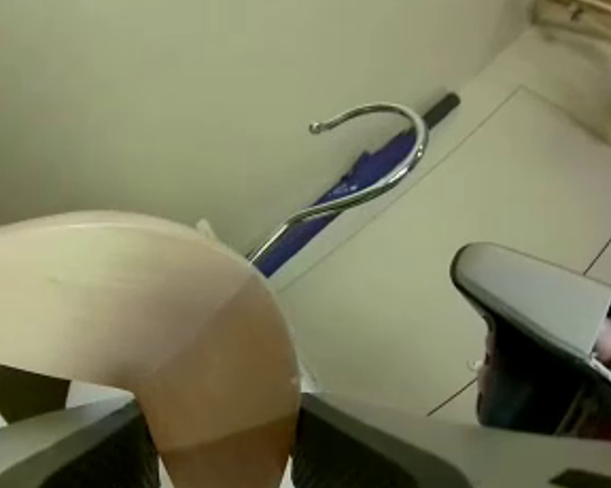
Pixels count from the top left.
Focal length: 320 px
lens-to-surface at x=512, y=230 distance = 59.3cm
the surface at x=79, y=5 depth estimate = 22.0cm
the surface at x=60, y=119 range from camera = 28.3cm
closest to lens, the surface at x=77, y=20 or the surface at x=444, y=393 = the surface at x=77, y=20
